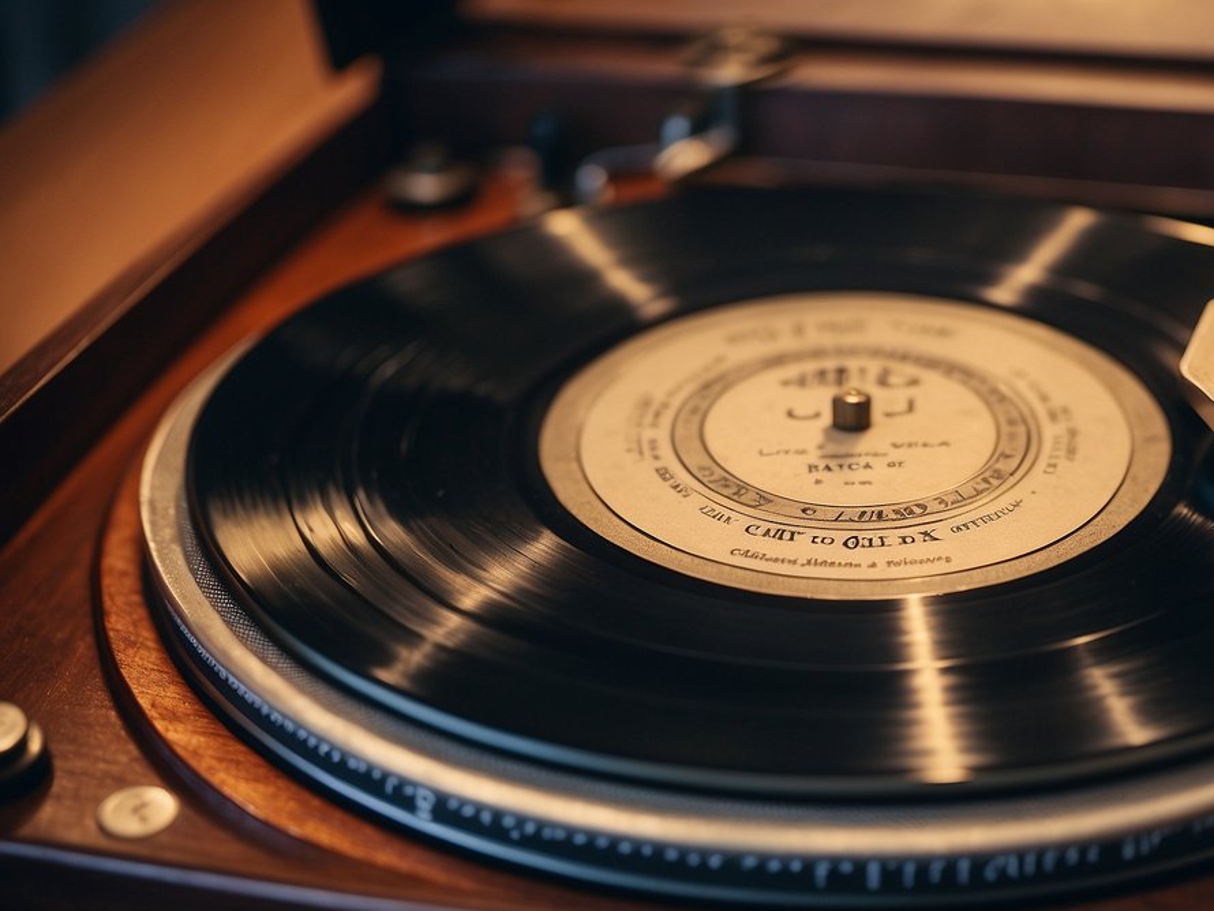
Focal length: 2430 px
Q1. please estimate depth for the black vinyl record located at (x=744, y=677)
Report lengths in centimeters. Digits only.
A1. 41.2

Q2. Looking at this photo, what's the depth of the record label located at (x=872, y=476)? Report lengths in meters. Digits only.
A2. 0.487

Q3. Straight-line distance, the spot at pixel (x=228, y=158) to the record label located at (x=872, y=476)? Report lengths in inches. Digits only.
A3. 9.1

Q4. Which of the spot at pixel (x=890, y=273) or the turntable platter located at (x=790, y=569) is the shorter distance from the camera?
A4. turntable platter located at (x=790, y=569)

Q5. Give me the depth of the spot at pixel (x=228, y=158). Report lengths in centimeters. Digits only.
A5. 62.6

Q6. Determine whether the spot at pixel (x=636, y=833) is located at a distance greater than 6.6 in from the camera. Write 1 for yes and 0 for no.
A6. 1

